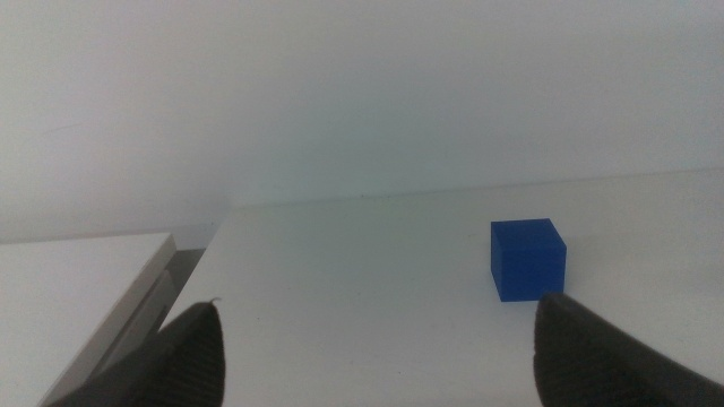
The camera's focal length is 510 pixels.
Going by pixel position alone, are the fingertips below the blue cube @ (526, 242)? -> Yes.
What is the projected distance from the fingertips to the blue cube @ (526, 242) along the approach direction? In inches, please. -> 10.5 inches ahead.
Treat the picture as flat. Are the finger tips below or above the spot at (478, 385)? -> The finger tips appear above the spot at (478, 385) in the picture.
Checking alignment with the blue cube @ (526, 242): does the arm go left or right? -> I'd say right.
